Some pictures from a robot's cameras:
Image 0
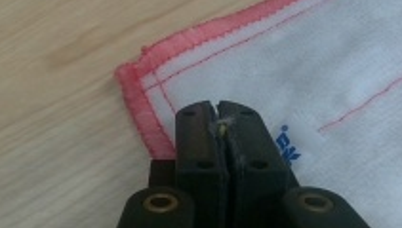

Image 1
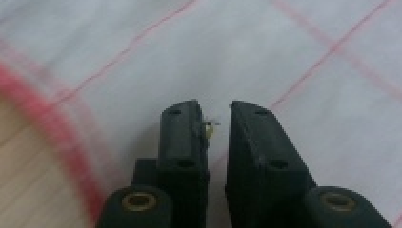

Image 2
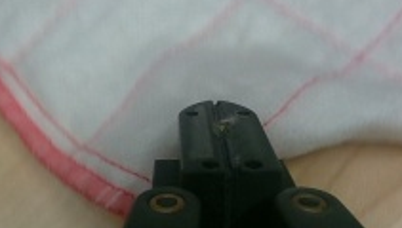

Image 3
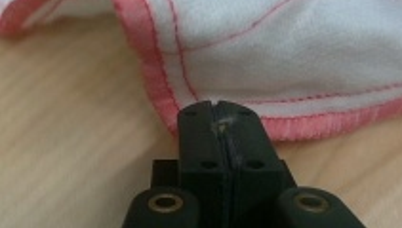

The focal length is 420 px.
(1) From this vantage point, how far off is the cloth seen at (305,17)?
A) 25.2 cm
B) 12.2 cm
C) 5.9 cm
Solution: B) 12.2 cm
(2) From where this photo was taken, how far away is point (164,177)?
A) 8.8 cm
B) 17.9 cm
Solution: A) 8.8 cm
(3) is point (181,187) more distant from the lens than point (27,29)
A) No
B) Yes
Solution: A) No
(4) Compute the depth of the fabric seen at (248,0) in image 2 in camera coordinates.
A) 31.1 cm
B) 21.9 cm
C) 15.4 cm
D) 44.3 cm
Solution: C) 15.4 cm
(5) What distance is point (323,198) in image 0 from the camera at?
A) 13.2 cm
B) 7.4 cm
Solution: B) 7.4 cm
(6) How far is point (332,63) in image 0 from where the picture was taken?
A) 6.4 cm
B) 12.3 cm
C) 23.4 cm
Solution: B) 12.3 cm
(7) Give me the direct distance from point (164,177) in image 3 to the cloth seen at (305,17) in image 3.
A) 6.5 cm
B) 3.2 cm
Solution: A) 6.5 cm
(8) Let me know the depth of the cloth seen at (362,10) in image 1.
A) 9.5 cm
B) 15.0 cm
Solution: B) 15.0 cm
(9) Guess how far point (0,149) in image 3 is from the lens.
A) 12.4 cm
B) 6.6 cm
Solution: A) 12.4 cm
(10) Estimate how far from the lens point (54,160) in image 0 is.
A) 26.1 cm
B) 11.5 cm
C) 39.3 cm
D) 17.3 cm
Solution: B) 11.5 cm
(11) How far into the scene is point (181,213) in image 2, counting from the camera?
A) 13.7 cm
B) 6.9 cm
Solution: B) 6.9 cm
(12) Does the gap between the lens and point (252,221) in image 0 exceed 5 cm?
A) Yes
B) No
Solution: A) Yes
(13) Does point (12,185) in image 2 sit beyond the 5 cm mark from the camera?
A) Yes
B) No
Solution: A) Yes
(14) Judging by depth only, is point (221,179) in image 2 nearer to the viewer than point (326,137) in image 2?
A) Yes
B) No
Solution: A) Yes
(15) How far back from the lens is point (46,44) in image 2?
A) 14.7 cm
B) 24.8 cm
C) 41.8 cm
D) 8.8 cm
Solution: A) 14.7 cm
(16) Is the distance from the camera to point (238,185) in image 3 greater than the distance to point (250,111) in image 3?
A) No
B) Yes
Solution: A) No
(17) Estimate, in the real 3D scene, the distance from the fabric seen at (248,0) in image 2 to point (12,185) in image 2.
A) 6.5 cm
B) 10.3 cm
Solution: B) 10.3 cm
